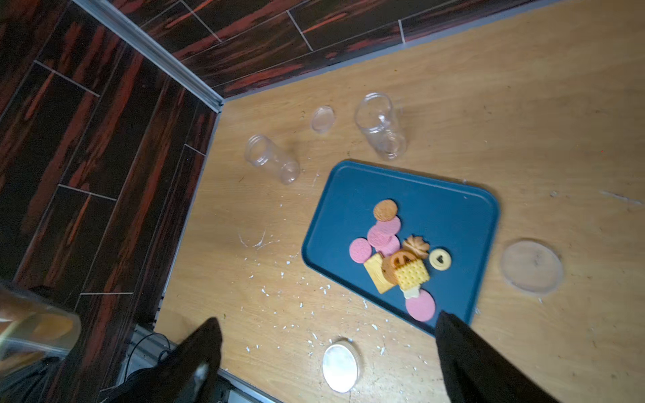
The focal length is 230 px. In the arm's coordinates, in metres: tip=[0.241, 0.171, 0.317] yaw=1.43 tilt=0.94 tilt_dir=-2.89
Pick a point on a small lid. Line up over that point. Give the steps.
Small lid: at (531, 266)
Spot straight below the gripper: (418, 307)
Error right in the picture ≈ 0.149 m
Error up in the picture ≈ 0.050 m
Picture right, in the arm's axes = (cos(yaw), sin(yaw)) = (cos(1.43), sin(1.43)) = (0.140, 0.990)
Picture up, in the arm's axes = (-sin(yaw), cos(yaw)) = (-0.990, 0.140)
Move = error right * picture right + error up * picture up = 0.149 * (0.140, 0.990) + 0.050 * (-0.990, 0.140) = (-0.029, 0.155) m
Target = tip + move = (0.241, 0.171) + (-0.029, 0.155) = (0.212, 0.326) m
Distance to move = sqrt((-0.029)^2 + 0.155^2) = 0.158 m
Lined up before the move (within 0.02 m)? 0.158 >= 0.02, so no
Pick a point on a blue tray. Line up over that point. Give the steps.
Blue tray: at (446, 212)
Spot straight below the gripper: (418, 307)
Error right in the picture ≈ 0.062 m
Error up in the picture ≈ 0.135 m
Picture right, in the arm's axes = (cos(yaw), sin(yaw)) = (cos(1.43), sin(1.43)) = (0.140, 0.990)
Picture up, in the arm's axes = (-sin(yaw), cos(yaw)) = (-0.990, 0.140)
Move = error right * picture right + error up * picture up = 0.062 * (0.140, 0.990) + 0.135 * (-0.990, 0.140) = (-0.125, 0.080) m
Target = tip + move = (0.241, 0.171) + (-0.125, 0.080) = (0.116, 0.251) m
Distance to move = sqrt((-0.125)^2 + 0.080^2) = 0.148 m
Lined up before the move (within 0.02 m)? 0.148 >= 0.02, so no
